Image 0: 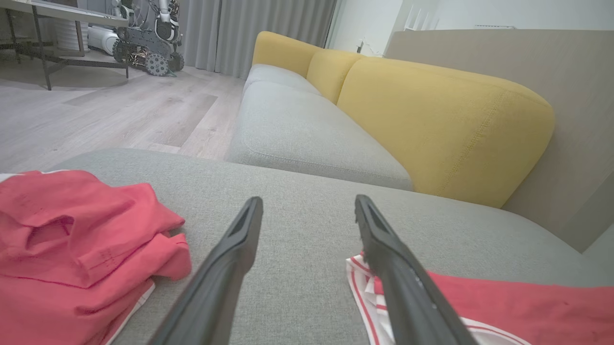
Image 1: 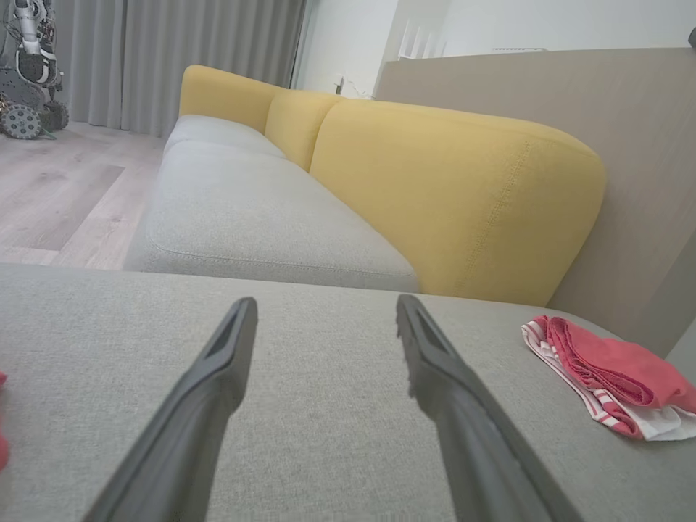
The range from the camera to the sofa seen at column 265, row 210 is 29.6 inches.
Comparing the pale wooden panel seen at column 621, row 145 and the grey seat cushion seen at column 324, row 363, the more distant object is the pale wooden panel.
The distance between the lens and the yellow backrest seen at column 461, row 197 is 29.9 inches.
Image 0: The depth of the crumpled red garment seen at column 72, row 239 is 6.3 inches.
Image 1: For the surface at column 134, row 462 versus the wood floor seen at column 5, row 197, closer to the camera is the surface at column 134, row 462.
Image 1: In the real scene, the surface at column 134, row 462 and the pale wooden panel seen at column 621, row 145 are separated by 39.7 inches, point to point.
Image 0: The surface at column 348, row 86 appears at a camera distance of 57.9 inches.
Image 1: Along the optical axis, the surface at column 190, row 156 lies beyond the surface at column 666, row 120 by 14.9 inches.
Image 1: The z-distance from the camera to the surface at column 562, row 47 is 47.3 inches.
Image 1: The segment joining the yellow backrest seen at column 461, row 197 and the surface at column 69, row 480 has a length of 29.4 inches.
